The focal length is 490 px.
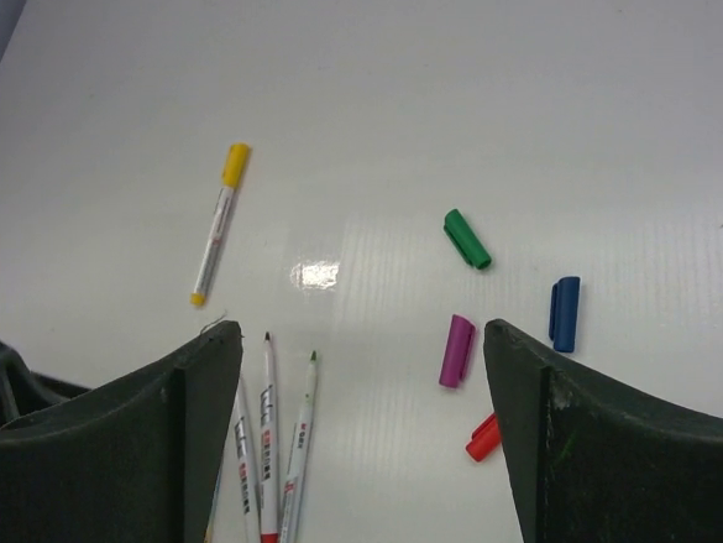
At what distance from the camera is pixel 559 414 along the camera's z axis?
0.298 ft

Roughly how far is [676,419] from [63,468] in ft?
0.285

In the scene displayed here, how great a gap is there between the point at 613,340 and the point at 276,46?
377 mm

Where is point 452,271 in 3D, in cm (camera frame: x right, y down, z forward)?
(5.8, 0.0, 30.6)

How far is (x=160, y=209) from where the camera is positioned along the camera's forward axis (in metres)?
0.437

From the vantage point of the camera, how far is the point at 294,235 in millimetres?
366

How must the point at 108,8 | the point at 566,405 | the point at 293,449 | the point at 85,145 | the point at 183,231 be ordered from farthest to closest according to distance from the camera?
the point at 108,8 → the point at 85,145 → the point at 183,231 → the point at 293,449 → the point at 566,405

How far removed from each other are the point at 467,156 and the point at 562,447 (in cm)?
26.6

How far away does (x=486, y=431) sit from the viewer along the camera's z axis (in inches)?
10.22

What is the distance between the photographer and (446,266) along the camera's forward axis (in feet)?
1.013

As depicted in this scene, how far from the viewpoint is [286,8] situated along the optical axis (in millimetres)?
462

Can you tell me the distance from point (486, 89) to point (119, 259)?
34.1 cm

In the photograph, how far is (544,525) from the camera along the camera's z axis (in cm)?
9.9

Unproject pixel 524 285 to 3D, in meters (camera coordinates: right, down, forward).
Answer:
(0.096, 0.008, 0.285)

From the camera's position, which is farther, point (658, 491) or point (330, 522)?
point (330, 522)

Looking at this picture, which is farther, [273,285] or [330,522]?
[273,285]

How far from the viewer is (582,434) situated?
0.081 meters

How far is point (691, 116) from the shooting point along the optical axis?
278 millimetres

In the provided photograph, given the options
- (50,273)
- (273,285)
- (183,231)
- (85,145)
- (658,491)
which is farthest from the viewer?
(85,145)

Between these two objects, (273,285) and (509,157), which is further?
(273,285)

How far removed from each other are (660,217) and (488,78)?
0.151 m

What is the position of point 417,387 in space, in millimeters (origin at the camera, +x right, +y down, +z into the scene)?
(33, 70, 290)

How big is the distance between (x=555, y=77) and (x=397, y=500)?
286mm
